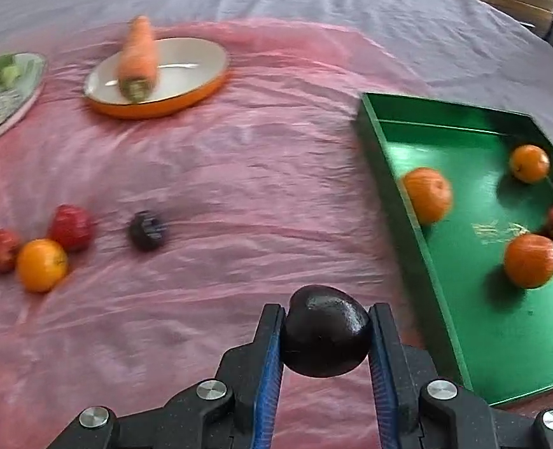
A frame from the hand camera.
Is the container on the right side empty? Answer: No, it has round orange fruits in it.
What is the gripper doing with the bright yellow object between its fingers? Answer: The object it's holding is dark, not yellow.
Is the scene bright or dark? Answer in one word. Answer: Bright
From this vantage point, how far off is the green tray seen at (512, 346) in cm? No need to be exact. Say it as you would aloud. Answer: twenty-three centimetres
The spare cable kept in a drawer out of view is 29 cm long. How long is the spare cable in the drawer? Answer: The spare cable is 29 cm long.
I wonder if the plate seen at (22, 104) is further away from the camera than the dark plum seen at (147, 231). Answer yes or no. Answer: yes
